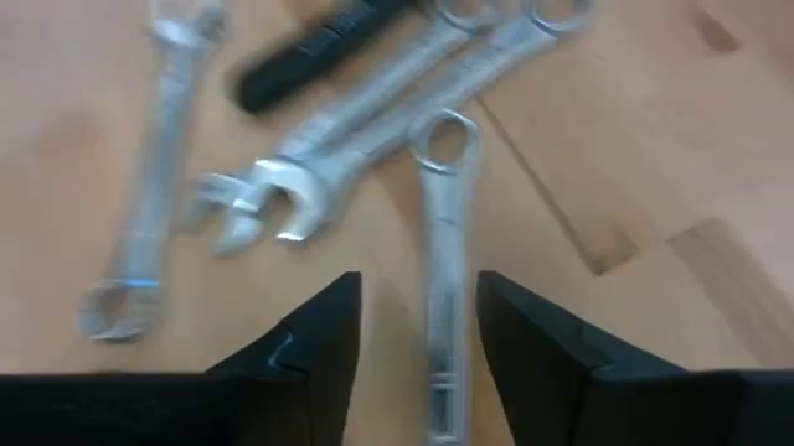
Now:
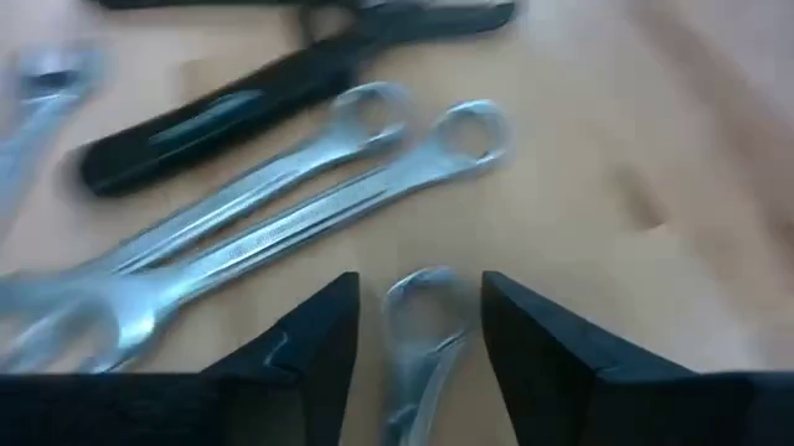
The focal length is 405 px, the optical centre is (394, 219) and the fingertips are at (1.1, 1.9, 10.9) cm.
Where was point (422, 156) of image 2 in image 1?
[521, 27]
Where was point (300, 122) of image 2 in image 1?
[410, 19]
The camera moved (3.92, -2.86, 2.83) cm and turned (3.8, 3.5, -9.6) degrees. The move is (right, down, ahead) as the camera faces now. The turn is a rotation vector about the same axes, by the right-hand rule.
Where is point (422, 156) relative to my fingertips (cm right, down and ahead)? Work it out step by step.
In image 1: (521, 27)
Lens distortion: small
Without the rotation = (521, 27) rotated by (-3.8, -3.5, 9.6) degrees = (518, 83)
Parallax in x = 518 - 422 = 96 px
Pixels from centre = 518 - 394 = 124 px
Depth = (focal length * move right - pixels from centre * move ahead) / parallax = (405 * 3.92 - 124 * 2.83) / 96 = (1587.6 - 350.92) / 96 = 1236.68 / 96 = 12.9 cm
Right of the camera = (x - centre x) * depth / focal length = (422 - 394) * 12.9 / 405 = 0.9 cm
Down from the camera = (y - centre y) * depth / focal length = (156 - 219) * 12.9 / 405 = -2.0 cm
From the fingertips = (right, down, depth) - fingertips = (0.9, -2.0, 12.9) - (1.1, 1.9, 10.9) = (-0.2, -3.9, 2.0) cm
Is that point where the fingertips would close? no
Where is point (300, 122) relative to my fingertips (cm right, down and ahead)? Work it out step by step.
In image 1: (410, 19)
Lens distortion: small
Without the rotation = (410, 19) rotated by (-3.8, -3.5, 9.6) degrees = (415, 55)
Parallax in x = 415 - 300 = 115 px
Pixels from centre = 415 - 394 = 21 px
Depth = (focal length * move right - pixels from centre * move ahead) / parallax = (405 * 3.92 - 21 * 2.83) / 115 = (1587.6 - 59.43) / 115 = 1528.17 / 115 = 13.3 cm
Right of the camera = (x - centre x) * depth / focal length = (300 - 394) * 13.3 / 405 = -3.1 cm
Down from the camera = (y - centre y) * depth / focal length = (122 - 219) * 13.3 / 405 = -3.2 cm
From the fingertips = (right, down, depth) - fingertips = (-3.1, -3.2, 13.3) - (1.1, 1.9, 10.9) = (-4.2, -5.1, 2.4) cm
Is that point where the fingertips would close? no
